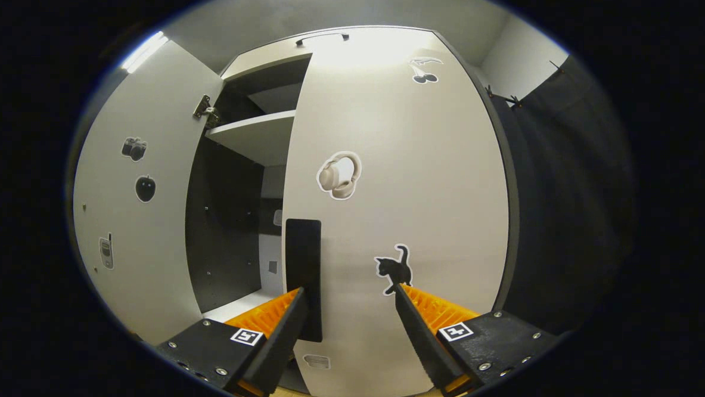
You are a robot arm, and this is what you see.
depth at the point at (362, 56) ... 8.7 inches
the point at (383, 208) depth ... 7.0 inches
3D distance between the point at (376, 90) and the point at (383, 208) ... 6.5 inches
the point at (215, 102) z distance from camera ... 10.8 inches
